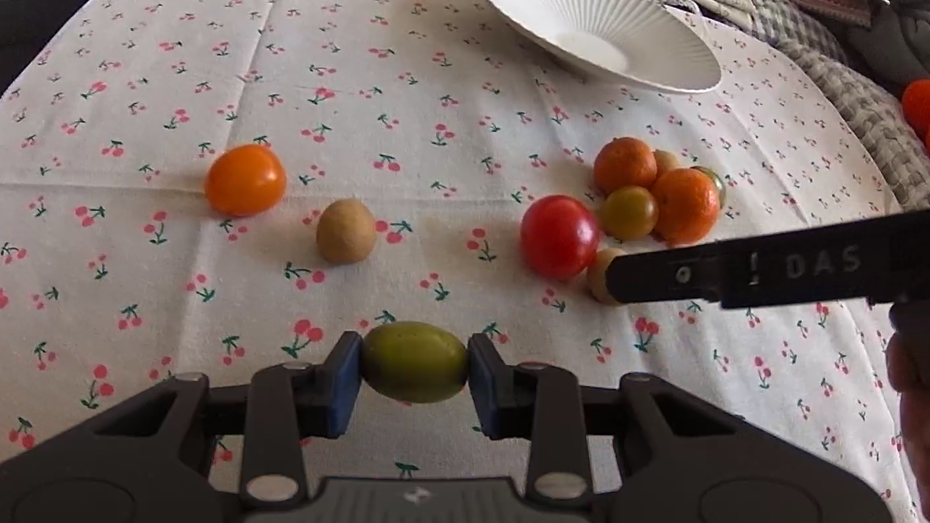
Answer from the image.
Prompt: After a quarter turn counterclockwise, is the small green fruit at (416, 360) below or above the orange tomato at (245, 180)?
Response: above

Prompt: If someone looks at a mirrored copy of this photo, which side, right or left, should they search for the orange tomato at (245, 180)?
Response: right

